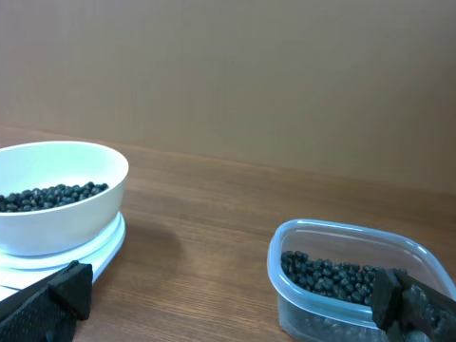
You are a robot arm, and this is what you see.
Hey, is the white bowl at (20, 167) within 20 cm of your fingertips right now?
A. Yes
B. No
B
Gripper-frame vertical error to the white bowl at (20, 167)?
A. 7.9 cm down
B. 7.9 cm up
A
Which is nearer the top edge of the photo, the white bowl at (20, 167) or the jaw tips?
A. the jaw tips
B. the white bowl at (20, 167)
B
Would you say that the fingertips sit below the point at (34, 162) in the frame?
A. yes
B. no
A
